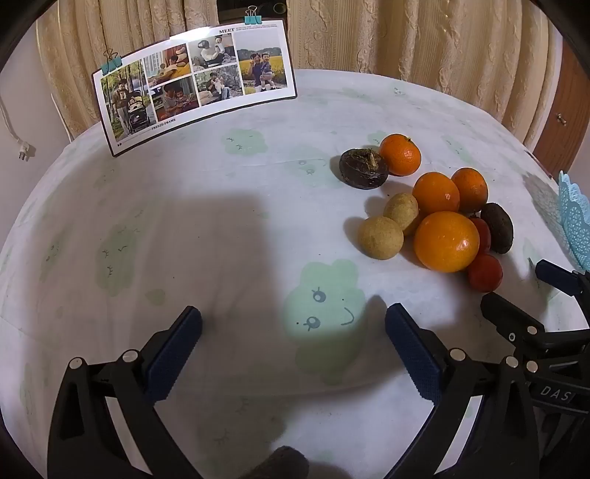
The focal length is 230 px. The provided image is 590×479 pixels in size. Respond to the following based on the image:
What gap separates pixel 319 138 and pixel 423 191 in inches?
5.13

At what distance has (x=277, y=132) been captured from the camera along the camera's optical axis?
230 mm

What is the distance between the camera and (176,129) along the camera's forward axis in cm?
26.1

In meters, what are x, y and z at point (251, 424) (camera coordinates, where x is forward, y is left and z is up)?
(0.080, 0.019, -0.086)

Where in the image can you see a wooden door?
[564,122]

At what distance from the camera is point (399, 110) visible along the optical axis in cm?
28.5

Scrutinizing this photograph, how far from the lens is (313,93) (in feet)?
1.038

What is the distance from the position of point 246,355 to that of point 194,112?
12.19 inches

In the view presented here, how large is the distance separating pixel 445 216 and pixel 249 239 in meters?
0.122

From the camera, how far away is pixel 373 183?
0.161 meters

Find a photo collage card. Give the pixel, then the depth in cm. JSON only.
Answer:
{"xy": [195, 84], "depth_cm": 23.7}

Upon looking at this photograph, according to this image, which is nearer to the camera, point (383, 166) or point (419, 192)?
point (419, 192)

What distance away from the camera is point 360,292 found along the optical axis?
0.394ft

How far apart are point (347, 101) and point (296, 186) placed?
22.8 cm

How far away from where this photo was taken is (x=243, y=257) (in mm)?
135

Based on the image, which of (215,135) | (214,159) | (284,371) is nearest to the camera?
(284,371)

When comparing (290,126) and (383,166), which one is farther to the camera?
(290,126)

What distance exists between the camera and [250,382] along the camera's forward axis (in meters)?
0.093

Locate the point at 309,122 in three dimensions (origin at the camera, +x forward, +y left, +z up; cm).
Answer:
(24.5, -2.0, 14.5)
